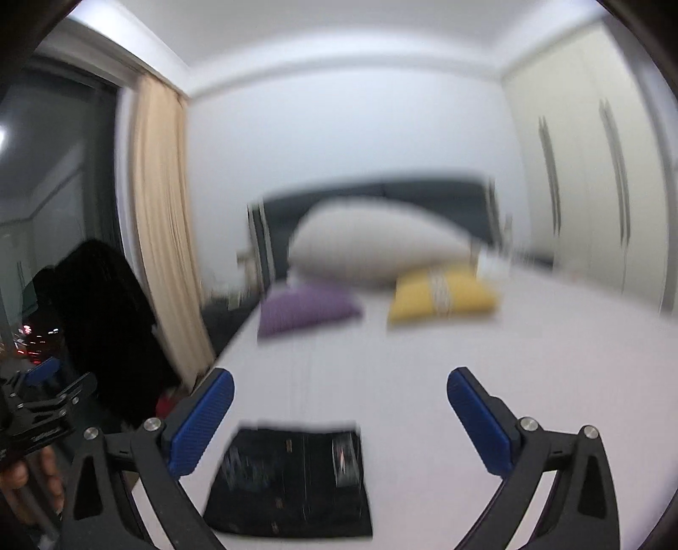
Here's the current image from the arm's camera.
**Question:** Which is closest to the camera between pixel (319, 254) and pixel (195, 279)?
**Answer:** Pixel (319, 254).

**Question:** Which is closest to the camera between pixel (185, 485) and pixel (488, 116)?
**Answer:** Pixel (185, 485).

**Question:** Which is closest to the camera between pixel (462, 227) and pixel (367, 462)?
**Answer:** Pixel (367, 462).

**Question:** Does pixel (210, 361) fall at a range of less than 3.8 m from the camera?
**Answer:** Yes.

